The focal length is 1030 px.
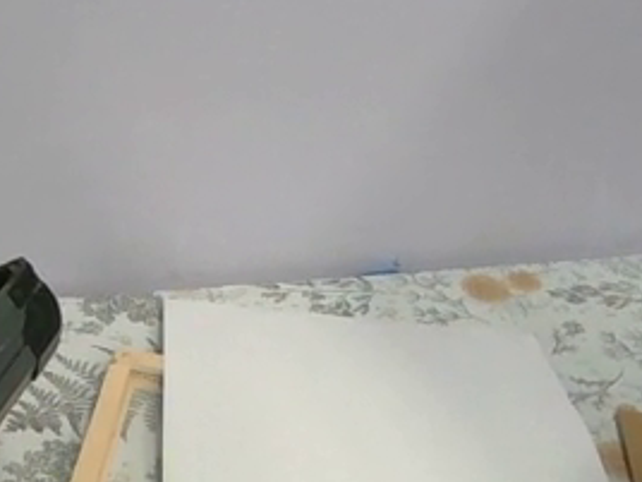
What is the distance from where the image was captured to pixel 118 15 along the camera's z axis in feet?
2.257

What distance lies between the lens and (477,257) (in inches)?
36.91

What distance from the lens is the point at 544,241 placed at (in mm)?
956

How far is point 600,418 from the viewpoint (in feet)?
2.605

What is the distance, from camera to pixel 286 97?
0.772m

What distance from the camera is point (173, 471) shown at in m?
0.662

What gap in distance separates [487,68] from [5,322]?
460 millimetres

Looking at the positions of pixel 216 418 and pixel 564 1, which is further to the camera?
pixel 564 1

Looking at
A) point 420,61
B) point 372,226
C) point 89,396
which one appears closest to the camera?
point 89,396

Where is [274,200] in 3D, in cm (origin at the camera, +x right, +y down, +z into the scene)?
(-4.0, -3.0, 82.2)

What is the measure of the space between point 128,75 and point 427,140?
0.818 ft

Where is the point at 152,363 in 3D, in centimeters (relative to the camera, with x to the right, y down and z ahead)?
(-12.4, 8.9, 74.0)

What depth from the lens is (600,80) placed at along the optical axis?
87.0 centimetres

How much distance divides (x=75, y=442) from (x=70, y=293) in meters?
0.166

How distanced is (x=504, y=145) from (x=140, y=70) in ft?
1.024

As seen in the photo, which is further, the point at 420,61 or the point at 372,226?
the point at 372,226

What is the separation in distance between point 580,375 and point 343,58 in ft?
0.997

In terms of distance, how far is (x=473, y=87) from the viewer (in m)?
0.829

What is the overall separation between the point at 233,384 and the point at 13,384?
0.917 feet

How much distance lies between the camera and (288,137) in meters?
0.793

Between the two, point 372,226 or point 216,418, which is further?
point 372,226

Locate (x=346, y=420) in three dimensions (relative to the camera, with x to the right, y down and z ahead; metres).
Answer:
(0.016, 0.128, 0.737)

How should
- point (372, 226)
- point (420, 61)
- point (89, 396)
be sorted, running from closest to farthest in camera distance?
point (89, 396)
point (420, 61)
point (372, 226)
